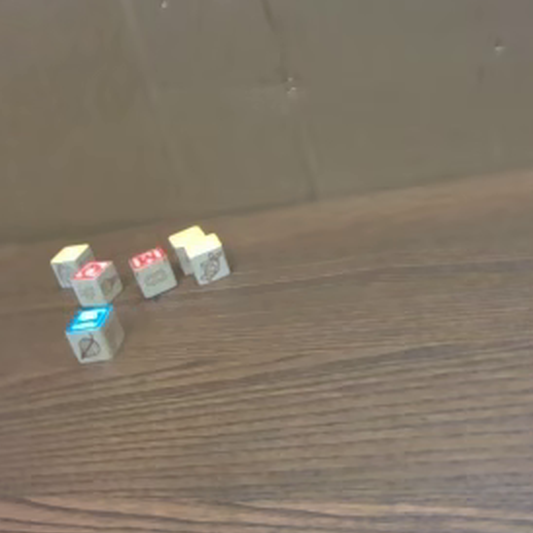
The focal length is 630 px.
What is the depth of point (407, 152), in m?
0.611
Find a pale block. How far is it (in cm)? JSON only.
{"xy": [148, 263], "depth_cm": 54.7}
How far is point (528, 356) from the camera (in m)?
0.367
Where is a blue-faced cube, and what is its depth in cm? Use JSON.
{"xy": [96, 331], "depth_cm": 47.3}
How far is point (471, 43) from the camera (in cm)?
55.1
